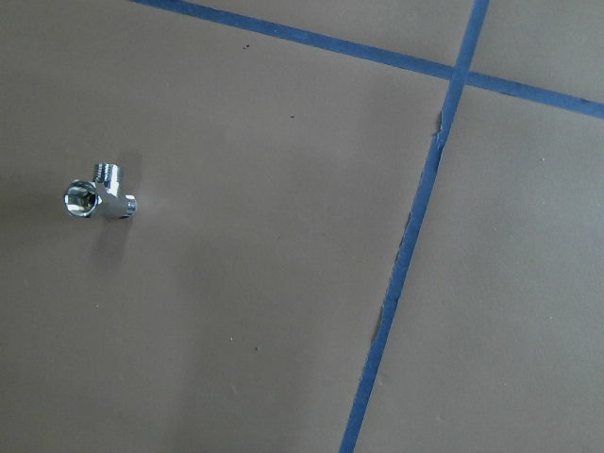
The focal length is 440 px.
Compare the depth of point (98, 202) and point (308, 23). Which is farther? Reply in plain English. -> Between point (308, 23) and point (98, 202), the one that lies farther from the camera is point (308, 23).
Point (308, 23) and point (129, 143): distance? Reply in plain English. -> The actual distance between point (308, 23) and point (129, 143) is close to 167 millimeters.
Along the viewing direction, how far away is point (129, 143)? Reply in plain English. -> From the lens, point (129, 143) is about 345 millimeters away.
